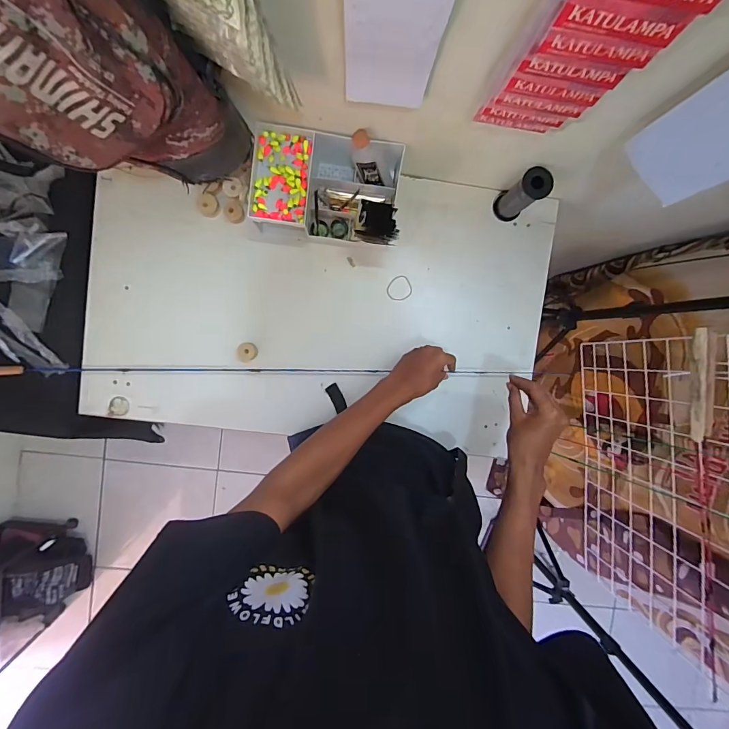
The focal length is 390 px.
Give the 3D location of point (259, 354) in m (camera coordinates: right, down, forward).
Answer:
(-0.203, -0.019, 0.750)

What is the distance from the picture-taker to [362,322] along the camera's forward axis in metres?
0.743

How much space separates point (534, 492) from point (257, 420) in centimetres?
47.4

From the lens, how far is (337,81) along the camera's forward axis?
1.520 ft

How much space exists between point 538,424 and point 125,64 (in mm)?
588

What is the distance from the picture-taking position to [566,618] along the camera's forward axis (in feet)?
3.333

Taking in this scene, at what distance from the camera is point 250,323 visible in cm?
73.7

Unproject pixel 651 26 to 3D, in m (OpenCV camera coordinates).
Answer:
(0.225, -0.264, 0.304)

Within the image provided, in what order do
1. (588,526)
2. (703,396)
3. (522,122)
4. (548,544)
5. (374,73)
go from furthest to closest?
(548,544), (588,526), (703,396), (522,122), (374,73)

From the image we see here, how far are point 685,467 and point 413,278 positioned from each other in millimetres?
617

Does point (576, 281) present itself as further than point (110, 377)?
Yes

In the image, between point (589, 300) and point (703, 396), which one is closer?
point (703, 396)

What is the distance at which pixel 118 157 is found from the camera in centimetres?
41.4

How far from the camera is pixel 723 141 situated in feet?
1.284

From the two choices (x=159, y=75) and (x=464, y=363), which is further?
(x=464, y=363)

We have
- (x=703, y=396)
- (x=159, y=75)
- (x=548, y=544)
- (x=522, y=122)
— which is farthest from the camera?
(x=548, y=544)

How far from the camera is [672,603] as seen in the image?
751mm

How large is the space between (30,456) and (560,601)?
5.758 ft

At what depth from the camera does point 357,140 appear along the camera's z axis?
1.914 ft

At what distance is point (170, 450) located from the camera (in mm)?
1396

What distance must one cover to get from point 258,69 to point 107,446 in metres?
1.406

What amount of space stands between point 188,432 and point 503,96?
4.440 ft

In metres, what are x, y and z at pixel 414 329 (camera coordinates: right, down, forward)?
(0.093, -0.065, 0.722)
